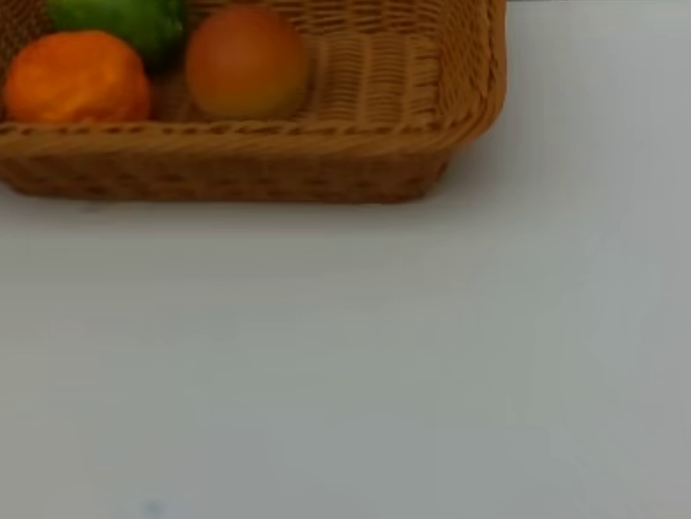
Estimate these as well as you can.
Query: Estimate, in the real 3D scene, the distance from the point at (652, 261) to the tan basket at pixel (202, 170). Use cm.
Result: It comes to 22.2 cm.
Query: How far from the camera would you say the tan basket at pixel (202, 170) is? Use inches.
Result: About 20.9 in.
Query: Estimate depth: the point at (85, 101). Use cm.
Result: 52.7 cm or so.
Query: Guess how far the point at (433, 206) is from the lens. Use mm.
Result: Maybe 551 mm.
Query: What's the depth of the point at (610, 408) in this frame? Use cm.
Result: Around 45.3 cm.
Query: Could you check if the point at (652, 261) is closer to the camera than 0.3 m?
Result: no
